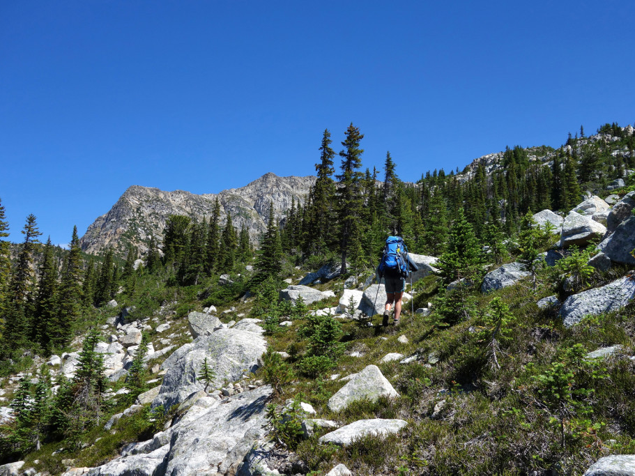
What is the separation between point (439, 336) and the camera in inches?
306

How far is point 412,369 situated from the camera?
251 inches

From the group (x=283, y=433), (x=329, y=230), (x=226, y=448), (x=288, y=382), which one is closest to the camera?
(x=283, y=433)

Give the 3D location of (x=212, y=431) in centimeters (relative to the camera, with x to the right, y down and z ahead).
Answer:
(-214, 396, 654)

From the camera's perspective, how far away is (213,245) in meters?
63.2

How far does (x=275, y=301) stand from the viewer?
22267mm

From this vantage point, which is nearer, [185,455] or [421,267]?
[185,455]

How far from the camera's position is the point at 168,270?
71340 mm

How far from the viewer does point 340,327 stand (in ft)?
31.5

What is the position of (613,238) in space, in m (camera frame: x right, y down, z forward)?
(5.89, 0.02, 6.18)

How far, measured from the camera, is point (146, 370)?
18.4m

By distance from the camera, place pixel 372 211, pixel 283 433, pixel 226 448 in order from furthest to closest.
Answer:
1. pixel 372 211
2. pixel 226 448
3. pixel 283 433

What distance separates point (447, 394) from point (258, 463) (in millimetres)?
3050

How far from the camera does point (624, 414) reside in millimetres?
3380

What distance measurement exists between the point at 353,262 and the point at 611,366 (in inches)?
928

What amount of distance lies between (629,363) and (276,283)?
1109 inches

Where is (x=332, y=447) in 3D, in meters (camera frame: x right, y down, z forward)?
(0.19, 2.77, 4.19)

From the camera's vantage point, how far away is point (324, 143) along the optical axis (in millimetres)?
37185

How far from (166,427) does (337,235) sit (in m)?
27.5

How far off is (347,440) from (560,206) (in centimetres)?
8571

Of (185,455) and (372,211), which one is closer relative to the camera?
(185,455)

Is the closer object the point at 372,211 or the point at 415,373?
the point at 415,373

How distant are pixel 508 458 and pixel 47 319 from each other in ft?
171
